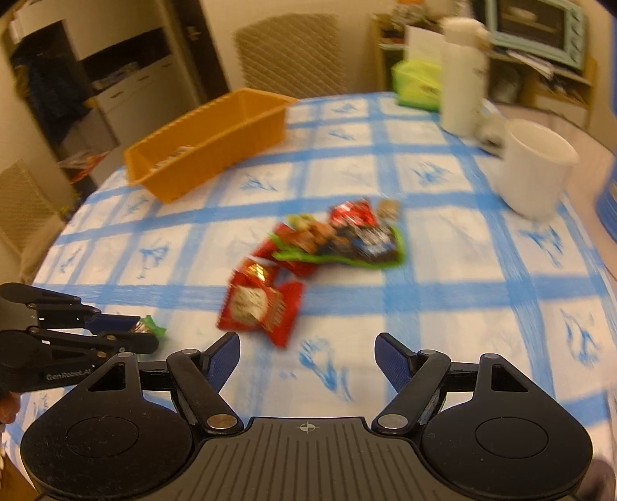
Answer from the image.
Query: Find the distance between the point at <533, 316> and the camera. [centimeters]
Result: Relative to the camera, the point at <533, 316> sits at a depth of 18.3 centimeters.
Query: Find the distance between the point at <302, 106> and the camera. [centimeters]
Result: Relative to the camera, the point at <302, 106> sits at a depth of 54.7 centimeters.
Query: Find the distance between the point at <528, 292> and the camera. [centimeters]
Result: Relative to the camera, the point at <528, 292> sits at a depth of 19.8 centimeters.
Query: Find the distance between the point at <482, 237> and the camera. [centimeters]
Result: Relative to the camera, the point at <482, 237> sits at a depth of 24.7 centimeters.
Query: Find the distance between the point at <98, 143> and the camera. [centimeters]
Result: Relative to the camera, the point at <98, 143> sits at a depth of 183.6 centimeters.
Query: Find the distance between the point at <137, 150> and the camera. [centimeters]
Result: Relative to the camera, the point at <137, 150> sits at a depth of 45.7 centimeters.
